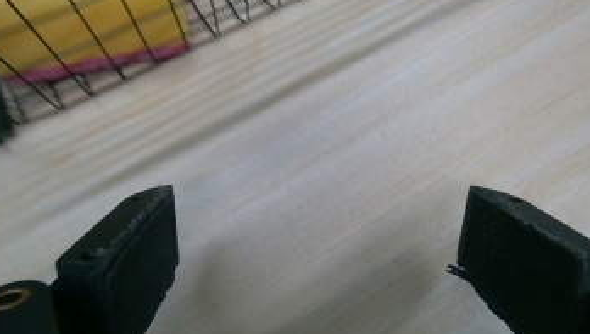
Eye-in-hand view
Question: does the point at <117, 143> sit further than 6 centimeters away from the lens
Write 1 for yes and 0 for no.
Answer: 1

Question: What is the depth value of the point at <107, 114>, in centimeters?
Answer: I'd estimate 13.6 centimeters.

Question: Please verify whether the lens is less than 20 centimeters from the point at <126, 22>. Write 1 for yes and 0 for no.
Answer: 1

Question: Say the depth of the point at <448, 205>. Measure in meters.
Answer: About 0.122 meters from the camera.

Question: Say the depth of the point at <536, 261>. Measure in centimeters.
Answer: Somewhere near 7.1 centimeters.

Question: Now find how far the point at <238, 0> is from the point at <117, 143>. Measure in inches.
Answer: Straight line: 3.0 inches.

